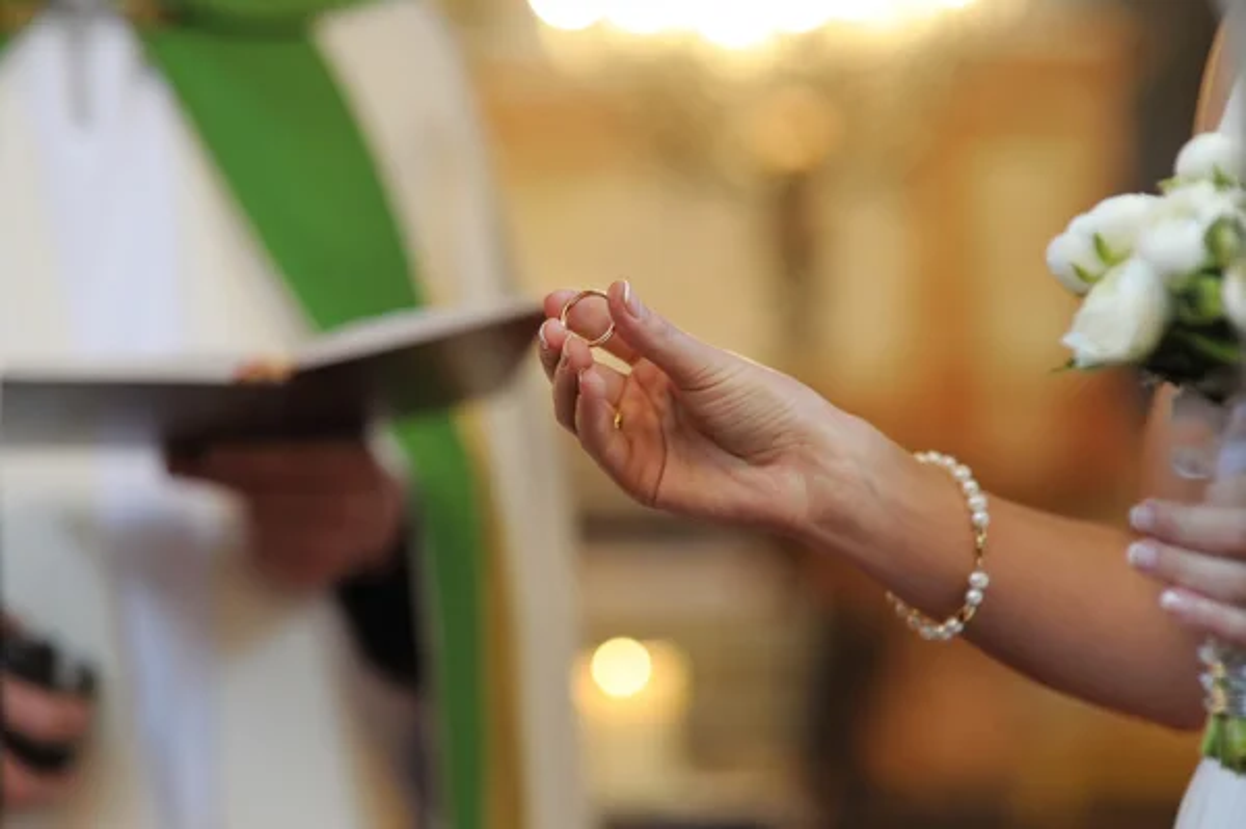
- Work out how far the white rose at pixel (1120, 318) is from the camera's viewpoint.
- About 35.7 inches.
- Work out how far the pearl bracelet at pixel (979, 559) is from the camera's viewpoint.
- About 41.5 inches.
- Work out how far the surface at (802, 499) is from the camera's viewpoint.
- About 40.6 inches.
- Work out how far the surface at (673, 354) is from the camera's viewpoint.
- About 38.2 inches.
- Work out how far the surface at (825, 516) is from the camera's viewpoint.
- About 40.8 inches.
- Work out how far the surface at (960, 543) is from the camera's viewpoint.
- About 41.4 inches.
